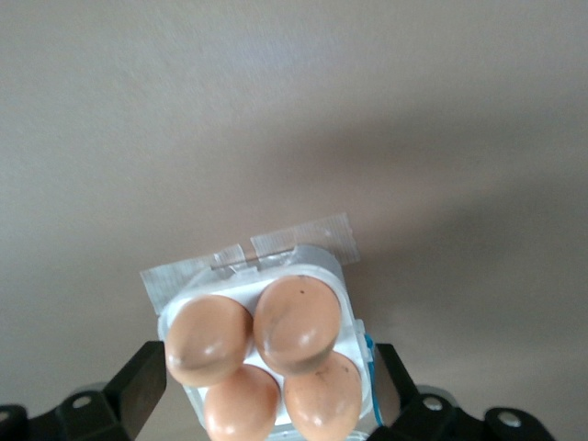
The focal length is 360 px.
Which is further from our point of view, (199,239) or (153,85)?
(199,239)

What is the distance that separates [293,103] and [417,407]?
146 mm

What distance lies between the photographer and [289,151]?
0.192 metres

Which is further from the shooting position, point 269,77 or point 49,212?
point 49,212

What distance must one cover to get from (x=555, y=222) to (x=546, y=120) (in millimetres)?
55

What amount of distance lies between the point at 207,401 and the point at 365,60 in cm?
19.4

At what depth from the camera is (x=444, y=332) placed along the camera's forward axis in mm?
217

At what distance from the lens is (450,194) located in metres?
0.191

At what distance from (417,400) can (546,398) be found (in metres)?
0.180

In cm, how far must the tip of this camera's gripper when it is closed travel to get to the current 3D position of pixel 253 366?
4.2

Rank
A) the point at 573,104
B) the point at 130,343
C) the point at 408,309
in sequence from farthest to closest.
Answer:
the point at 130,343 > the point at 408,309 > the point at 573,104

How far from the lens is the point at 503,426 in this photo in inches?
3.67

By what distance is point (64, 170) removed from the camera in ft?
0.674

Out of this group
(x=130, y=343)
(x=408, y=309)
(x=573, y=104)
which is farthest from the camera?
(x=130, y=343)

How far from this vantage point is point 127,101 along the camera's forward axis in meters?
0.191

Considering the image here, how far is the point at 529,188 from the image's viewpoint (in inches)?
7.34

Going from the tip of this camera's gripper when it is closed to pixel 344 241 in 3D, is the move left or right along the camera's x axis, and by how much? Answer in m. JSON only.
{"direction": "right", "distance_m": 0.038}

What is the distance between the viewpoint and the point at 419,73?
0.570 ft

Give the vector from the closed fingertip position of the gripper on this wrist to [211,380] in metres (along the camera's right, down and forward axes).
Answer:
(-0.030, 0.018, 0.008)

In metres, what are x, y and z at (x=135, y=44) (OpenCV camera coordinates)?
(-0.083, -0.091, 0.181)

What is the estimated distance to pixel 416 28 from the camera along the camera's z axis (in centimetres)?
16.8

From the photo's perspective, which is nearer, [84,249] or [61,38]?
[61,38]

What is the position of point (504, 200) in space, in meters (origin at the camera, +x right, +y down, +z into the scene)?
(0.112, -0.011, 0.189)

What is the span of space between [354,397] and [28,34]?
0.819ft

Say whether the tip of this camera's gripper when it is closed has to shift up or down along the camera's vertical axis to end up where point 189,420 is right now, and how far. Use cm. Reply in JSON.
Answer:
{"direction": "down", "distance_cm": 8.4}

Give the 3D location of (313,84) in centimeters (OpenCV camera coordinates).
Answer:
(0.9, -6.9, 18.0)

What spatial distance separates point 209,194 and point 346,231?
81 mm
